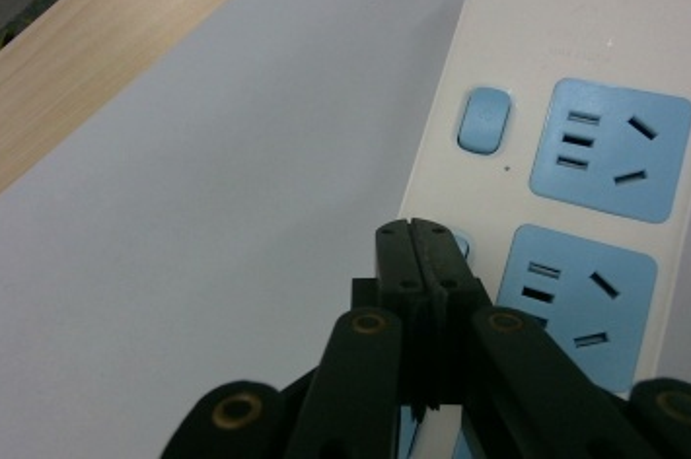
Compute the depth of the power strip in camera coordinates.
11.1 cm
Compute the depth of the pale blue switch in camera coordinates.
11.7 cm
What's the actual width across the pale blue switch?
1.1 cm
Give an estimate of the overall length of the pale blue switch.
1.8 cm
